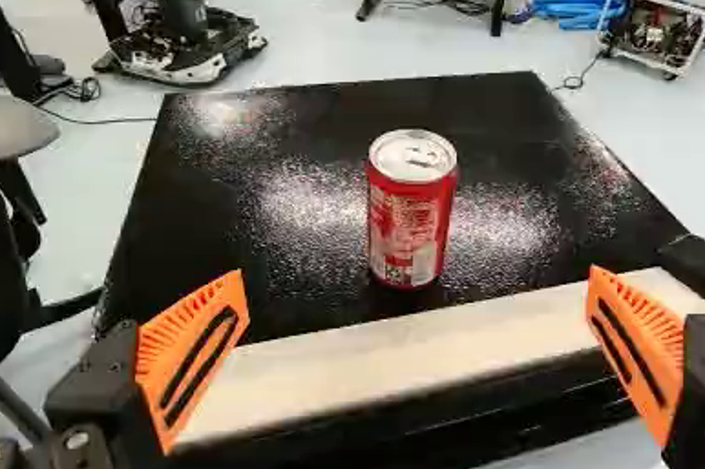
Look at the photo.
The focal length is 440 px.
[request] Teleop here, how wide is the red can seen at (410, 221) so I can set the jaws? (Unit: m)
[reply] 0.052
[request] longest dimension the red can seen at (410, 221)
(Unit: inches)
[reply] 4.3
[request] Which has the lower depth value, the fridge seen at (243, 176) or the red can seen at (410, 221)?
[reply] red can
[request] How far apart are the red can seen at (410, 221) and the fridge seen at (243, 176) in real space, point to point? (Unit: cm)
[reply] 20.4
